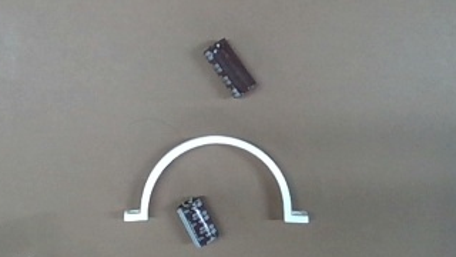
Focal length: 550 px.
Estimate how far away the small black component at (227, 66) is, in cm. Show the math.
True span ≈ 6.3 cm
Opposite edges: (212, 44), (246, 92)
Span in the image = √((246 - 212)² + (92 - 44)²) = 59 px
Depth = focal length × true span / span in the image = 550 × 6.3 / 59 = 58.7 cm
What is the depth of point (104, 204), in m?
0.616
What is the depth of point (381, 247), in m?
0.612
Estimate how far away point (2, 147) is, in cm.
61.8
